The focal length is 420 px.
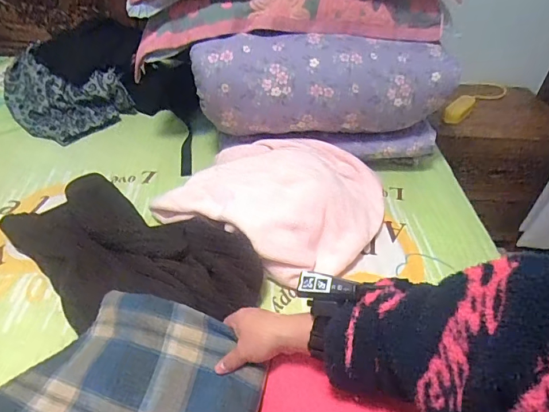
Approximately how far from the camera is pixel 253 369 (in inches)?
20.33

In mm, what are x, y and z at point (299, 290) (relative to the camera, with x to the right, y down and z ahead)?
(28, 94, 474)

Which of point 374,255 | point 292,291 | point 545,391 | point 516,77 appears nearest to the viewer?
point 545,391

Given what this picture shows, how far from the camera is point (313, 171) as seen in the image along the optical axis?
0.839 metres

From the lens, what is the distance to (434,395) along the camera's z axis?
1.251 ft

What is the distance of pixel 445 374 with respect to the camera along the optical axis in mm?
377

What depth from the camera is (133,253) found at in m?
0.727

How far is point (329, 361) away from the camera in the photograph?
1.419ft

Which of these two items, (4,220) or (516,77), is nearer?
(4,220)

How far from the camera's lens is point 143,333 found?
22.12 inches

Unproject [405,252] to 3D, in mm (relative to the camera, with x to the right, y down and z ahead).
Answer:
(251, 89, 809)

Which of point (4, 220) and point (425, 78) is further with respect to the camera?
point (425, 78)

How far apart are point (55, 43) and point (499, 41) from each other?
1246 mm

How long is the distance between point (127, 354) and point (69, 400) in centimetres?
8.6

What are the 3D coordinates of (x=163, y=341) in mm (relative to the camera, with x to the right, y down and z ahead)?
(-144, 176, 550)

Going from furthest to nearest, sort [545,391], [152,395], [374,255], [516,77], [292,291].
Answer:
1. [516,77]
2. [374,255]
3. [292,291]
4. [152,395]
5. [545,391]

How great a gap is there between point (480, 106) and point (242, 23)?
2.740 ft

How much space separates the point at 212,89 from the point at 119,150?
286mm

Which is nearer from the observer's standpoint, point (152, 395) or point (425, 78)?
point (152, 395)

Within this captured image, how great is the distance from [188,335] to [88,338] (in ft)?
0.541

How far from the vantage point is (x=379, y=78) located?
0.850m

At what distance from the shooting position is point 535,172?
1.272 m

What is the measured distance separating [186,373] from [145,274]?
210 mm
